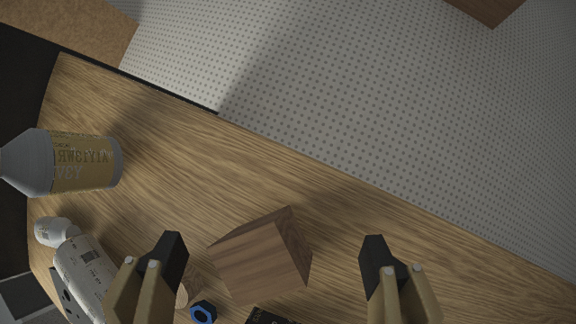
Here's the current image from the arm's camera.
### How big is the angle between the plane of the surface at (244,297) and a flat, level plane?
about 0 degrees

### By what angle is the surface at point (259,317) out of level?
about 90 degrees

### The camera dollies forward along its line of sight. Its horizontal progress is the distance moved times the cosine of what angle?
about 81 degrees

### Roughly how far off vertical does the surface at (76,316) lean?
about 89 degrees

